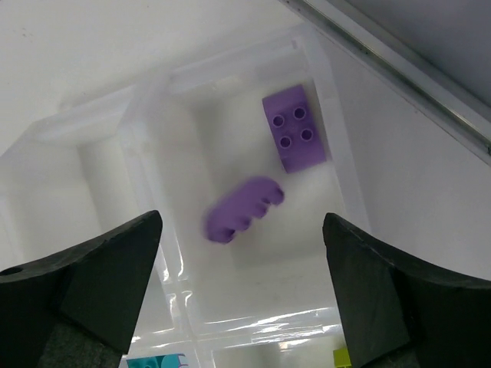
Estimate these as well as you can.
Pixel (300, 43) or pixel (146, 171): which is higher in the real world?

Pixel (146, 171)

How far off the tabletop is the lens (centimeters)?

24.3 cm

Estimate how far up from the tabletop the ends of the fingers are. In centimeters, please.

10.1 cm

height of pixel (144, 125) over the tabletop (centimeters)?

7.6 cm

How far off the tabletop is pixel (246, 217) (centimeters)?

1.8 cm

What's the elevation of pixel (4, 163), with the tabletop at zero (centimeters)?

6.8 cm

